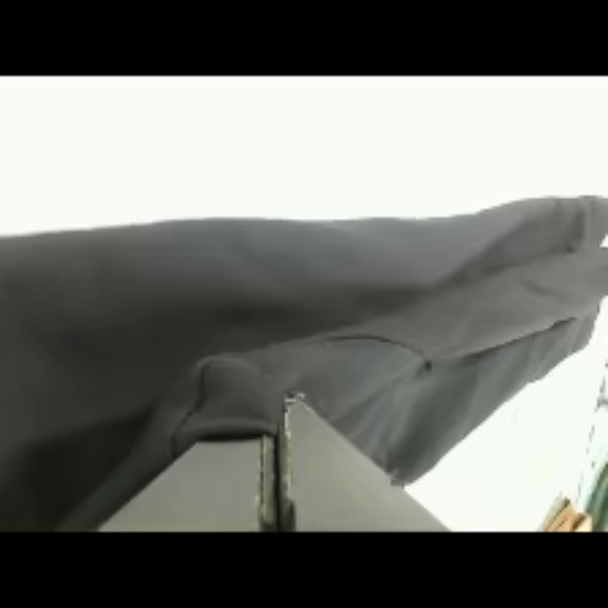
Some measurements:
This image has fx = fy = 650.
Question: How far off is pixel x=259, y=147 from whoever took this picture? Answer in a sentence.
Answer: The z-distance from the camera to pixel x=259, y=147 is 24.7 centimeters.

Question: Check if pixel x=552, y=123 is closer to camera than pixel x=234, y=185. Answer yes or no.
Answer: no

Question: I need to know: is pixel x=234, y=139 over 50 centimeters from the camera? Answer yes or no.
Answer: no

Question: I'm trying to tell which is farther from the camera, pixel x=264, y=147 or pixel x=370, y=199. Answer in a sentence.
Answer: Comparing pixel x=370, y=199 and pixel x=264, y=147, the more distant object is pixel x=370, y=199.

